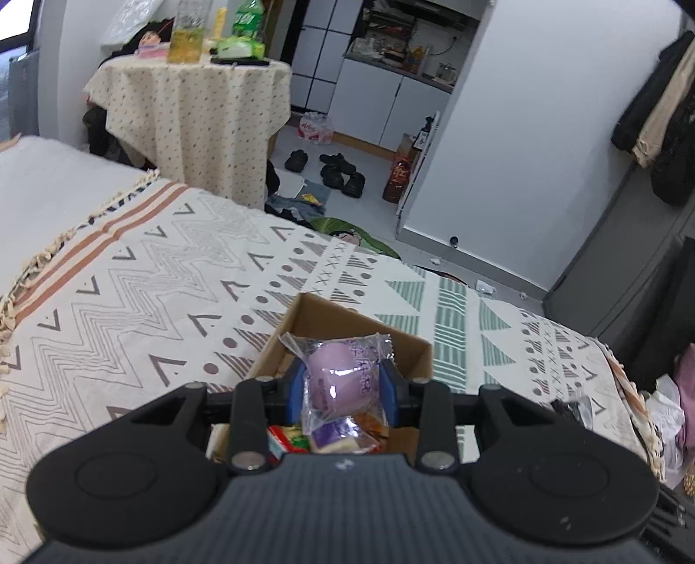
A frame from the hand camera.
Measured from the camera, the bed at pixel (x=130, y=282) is 1.3 ft away.
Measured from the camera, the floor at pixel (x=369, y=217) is 5.4 ft away.
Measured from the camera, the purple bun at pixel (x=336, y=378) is 0.4 ft away.
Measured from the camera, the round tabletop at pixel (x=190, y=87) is 1.8 ft away.
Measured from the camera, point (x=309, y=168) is 6.3 ft away.
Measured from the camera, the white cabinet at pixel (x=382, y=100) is 7.2 ft away.
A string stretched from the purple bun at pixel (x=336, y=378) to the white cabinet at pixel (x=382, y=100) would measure 8.4 ft.
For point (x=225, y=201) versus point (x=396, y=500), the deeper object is point (x=225, y=201).
